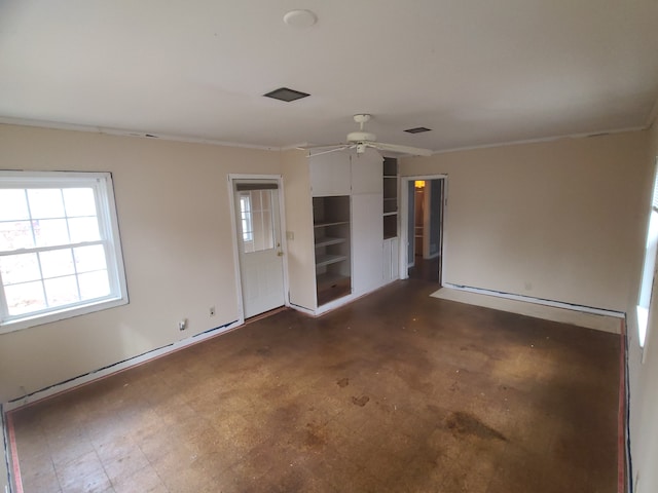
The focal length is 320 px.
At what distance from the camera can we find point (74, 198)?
10.2 ft

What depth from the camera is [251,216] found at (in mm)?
4645

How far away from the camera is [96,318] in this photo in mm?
3254

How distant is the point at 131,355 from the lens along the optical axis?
3531mm

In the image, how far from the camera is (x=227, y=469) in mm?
2186

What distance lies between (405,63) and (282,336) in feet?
11.3

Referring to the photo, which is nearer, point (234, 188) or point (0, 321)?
point (0, 321)

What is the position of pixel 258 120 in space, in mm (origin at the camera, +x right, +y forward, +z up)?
(-661, 2994, 1182)

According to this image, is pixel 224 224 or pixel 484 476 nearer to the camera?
pixel 484 476

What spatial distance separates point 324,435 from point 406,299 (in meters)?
3.30

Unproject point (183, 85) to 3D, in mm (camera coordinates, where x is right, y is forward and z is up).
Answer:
(-922, 2023, 1020)

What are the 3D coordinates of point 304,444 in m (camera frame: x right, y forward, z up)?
(-0.18, 2.39, -1.48)

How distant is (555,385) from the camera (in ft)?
9.74

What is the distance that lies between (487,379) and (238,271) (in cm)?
326

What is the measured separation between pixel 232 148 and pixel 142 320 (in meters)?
2.38

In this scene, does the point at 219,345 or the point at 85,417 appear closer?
the point at 85,417

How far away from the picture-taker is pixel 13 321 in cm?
281

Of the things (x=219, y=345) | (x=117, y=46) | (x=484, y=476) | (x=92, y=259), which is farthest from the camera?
(x=219, y=345)

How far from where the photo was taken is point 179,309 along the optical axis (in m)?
3.90

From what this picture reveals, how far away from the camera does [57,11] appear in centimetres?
120

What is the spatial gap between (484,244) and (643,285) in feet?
8.14

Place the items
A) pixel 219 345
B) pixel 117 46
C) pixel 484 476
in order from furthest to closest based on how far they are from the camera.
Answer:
pixel 219 345 > pixel 484 476 > pixel 117 46

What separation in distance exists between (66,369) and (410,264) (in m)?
6.22
